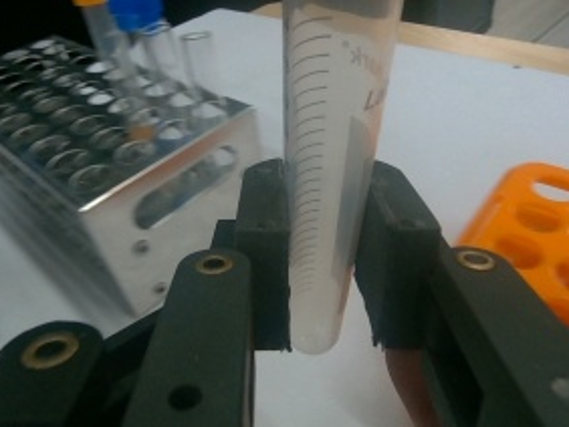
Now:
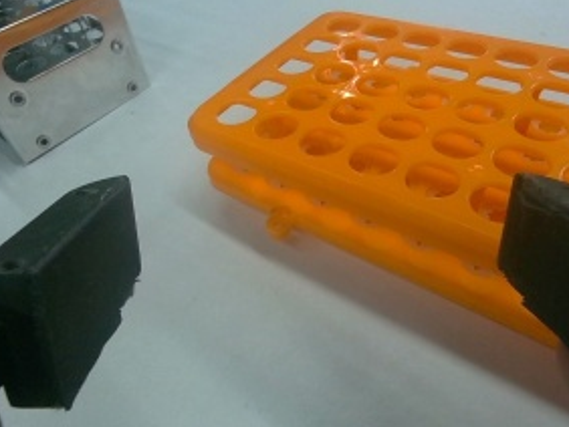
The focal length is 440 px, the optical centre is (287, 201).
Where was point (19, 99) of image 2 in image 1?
[142, 249]
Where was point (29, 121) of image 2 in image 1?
[148, 271]
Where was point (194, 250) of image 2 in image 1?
out of view
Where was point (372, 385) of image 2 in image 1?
out of view
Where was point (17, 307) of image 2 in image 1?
on the gripper
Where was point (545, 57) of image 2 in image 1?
out of view
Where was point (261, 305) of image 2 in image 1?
out of view
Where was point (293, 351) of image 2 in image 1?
out of view
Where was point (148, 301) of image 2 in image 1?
out of view
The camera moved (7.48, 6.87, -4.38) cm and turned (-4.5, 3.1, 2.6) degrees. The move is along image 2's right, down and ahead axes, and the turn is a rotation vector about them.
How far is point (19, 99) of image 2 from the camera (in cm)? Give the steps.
Match in image 1: (142, 249)
Lens distortion: small
Without the rotation = (142, 249) rotated by (4.5, -3.1, -2.6) degrees = (118, 222)
Disparity in y = 222 - 99 = 123 px
Pixels from centre = 222 - 201 = 21 px
Depth = (focal length * move down - pixels from centre * move ahead) / disparity = (440 * 6.87 - 21 * (-4.38)) / 123 = (3022.8 - (-91.98)) / 123 = 3114.78 / 123 = 25.3 cm
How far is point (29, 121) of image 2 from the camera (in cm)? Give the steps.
Match in image 1: (148, 271)
Lens distortion: small
Without the rotation = (148, 271) rotated by (4.5, -3.1, -2.6) degrees = (125, 244)
Disparity in y = 244 - 121 = 123 px
Pixels from centre = 244 - 201 = 43 px
Depth = (focal length * move down - pixels from centre * move ahead) / disparity = (440 * 6.87 - 43 * (-4.38)) / 123 = (3022.8 - (-188.34)) / 123 = 3211.14 / 123 = 26.1 cm
